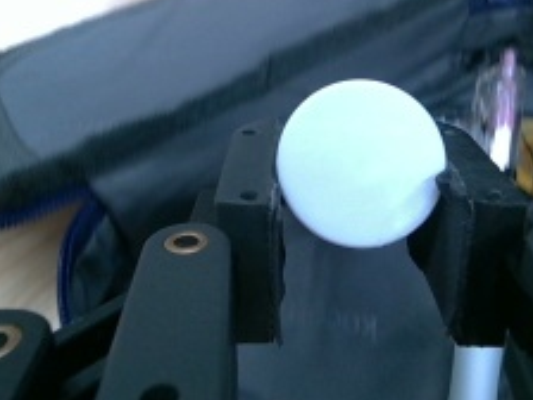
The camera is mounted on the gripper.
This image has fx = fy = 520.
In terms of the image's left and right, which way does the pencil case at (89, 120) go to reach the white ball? right
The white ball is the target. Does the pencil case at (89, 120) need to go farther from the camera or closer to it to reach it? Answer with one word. closer
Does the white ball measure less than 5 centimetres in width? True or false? True.
